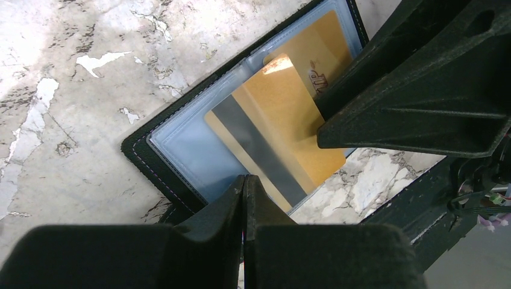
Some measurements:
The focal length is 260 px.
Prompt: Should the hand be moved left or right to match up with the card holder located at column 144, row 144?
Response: left

